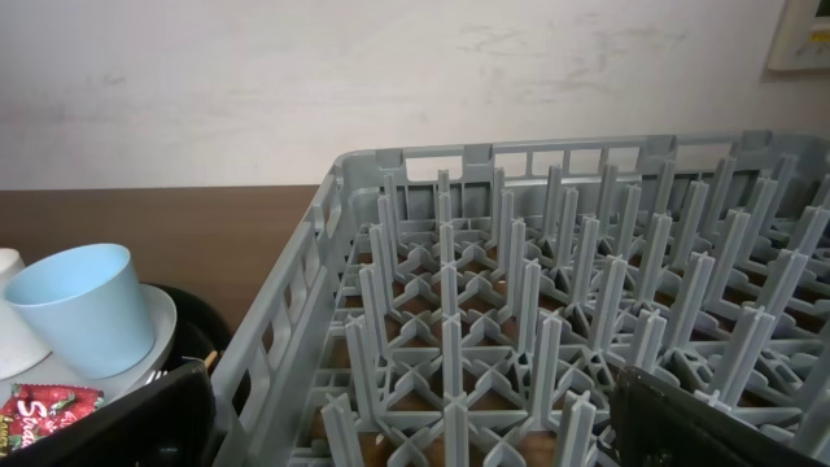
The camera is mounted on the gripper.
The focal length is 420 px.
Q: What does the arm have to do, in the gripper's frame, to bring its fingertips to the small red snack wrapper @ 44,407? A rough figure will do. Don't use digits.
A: Left twenty-three centimetres, down fourteen centimetres and forward twelve centimetres
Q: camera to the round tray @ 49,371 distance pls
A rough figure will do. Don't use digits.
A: Thirty-four centimetres
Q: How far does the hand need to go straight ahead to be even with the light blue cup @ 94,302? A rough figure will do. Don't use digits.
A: Seventeen centimetres
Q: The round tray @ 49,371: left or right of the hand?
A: Left
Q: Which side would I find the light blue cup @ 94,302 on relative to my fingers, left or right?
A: Left
